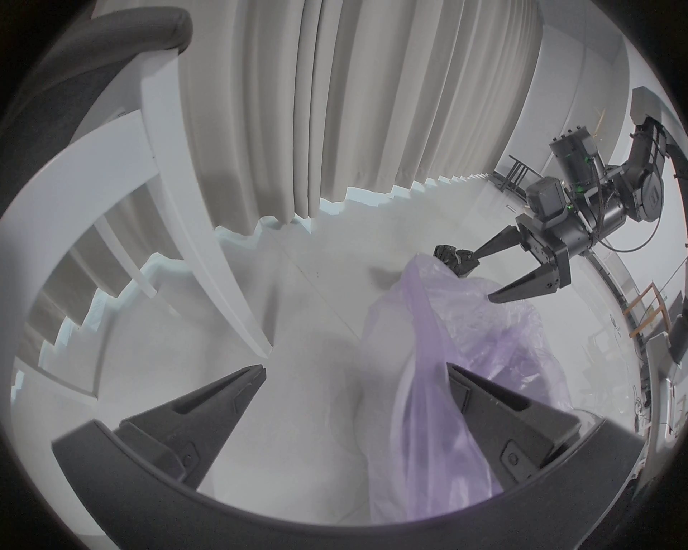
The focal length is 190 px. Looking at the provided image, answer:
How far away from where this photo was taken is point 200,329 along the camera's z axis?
0.34 meters

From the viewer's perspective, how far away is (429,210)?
85.0cm

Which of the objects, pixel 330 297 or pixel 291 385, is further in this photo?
pixel 330 297

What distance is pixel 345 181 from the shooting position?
640 millimetres

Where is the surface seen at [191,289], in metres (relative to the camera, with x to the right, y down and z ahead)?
(-0.390, 0.034, 0.394)

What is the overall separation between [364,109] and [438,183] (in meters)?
0.94

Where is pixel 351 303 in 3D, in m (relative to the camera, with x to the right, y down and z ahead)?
(0.020, 0.066, 0.448)

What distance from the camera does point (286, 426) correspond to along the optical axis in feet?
0.86

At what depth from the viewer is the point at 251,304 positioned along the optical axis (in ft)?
1.32

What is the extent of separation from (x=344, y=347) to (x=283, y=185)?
0.45 metres

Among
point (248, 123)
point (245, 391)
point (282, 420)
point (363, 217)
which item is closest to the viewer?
point (245, 391)

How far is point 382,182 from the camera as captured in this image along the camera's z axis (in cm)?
74.9

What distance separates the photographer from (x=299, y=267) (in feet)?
1.62

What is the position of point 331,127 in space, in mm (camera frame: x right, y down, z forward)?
(-36, -461, 479)

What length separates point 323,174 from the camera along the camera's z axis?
0.61 meters

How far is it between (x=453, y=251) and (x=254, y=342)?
437 mm

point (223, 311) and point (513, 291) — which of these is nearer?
point (513, 291)

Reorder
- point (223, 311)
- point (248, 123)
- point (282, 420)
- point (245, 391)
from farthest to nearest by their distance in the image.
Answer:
point (248, 123), point (282, 420), point (223, 311), point (245, 391)

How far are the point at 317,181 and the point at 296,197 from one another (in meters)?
0.08

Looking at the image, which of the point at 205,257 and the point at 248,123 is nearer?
the point at 205,257

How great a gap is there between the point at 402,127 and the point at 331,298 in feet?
2.23

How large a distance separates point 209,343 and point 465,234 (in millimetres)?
1024

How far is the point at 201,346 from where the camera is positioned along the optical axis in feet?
1.04
